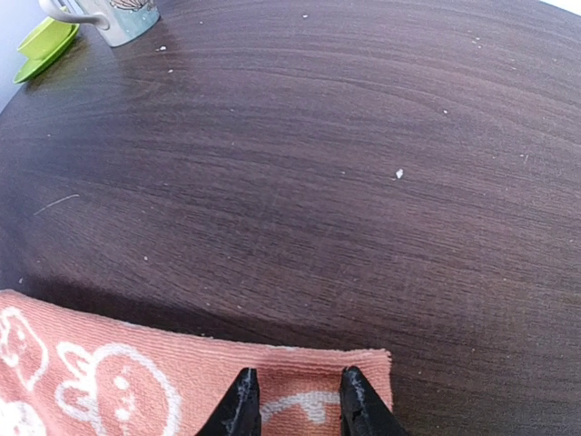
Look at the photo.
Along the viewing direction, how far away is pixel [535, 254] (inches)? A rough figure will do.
Close to 4 in.
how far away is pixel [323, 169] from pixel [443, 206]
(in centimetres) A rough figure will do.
Somewhere around 6 cm.
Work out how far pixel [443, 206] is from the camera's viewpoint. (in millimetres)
Roughly 128 mm from the viewpoint.
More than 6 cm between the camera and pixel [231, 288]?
Yes.
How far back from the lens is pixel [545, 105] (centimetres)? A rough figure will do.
Estimated at 14 cm.
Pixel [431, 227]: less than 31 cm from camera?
Yes.
